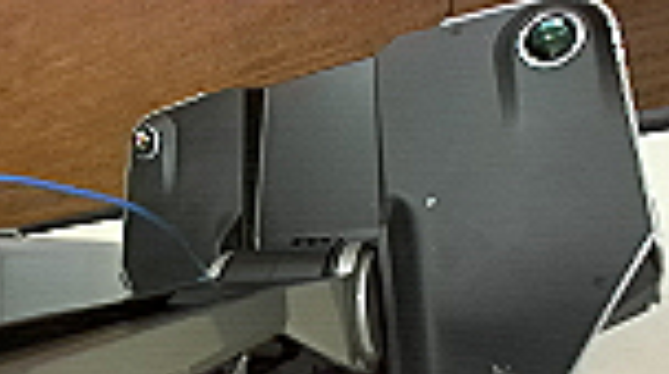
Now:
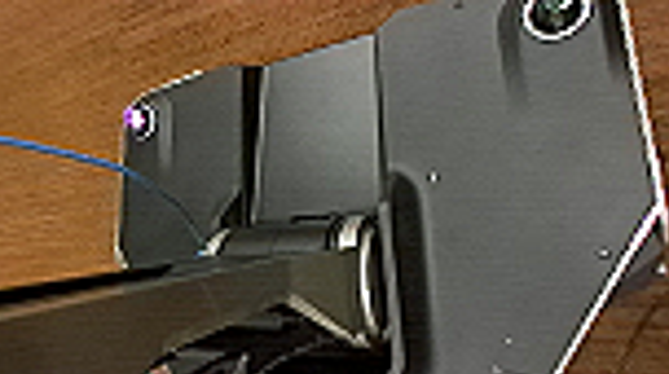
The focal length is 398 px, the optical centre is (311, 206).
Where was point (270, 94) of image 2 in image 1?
[272, 117]
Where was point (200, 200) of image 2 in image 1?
[203, 221]
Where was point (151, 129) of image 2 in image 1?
[155, 151]
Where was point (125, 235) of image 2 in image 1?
[128, 260]
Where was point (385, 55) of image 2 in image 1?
[384, 80]
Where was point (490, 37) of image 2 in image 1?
[485, 65]
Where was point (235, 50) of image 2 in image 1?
[239, 70]
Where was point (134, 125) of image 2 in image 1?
[138, 146]
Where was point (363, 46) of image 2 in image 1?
[363, 70]
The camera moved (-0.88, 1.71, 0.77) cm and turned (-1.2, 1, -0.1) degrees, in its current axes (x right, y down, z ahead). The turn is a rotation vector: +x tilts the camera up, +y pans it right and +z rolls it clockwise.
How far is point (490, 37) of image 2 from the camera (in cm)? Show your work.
In image 1: (485, 65)
Lens distortion: small
With the camera's turn undone = (485, 65) rotated by (1.2, -1, 0.1) degrees = (478, 57)
Disparity in y = 57 − 37 = 20 px
Pixels from centre = 57 − 206 = -149 px
Depth = (focal length × move down − pixels from centre × move ahead) / disparity = (398 × 1.71 − (-149) × 0.77) / 20 = (680.58 − (-114.73)) / 20 = 795.31 / 20 = 39.8 cm
